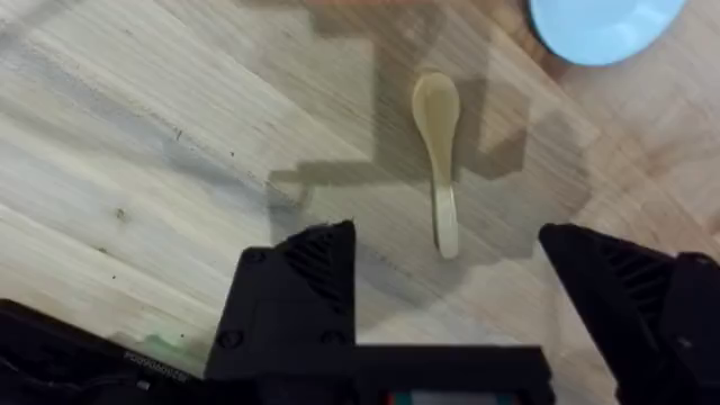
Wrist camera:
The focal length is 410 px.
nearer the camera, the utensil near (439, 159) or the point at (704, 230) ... utensil near (439, 159)
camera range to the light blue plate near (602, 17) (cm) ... 20.2
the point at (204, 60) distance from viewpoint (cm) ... 19.9
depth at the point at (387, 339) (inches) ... 11.2
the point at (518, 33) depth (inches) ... 8.1
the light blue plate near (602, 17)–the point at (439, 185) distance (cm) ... 11.5
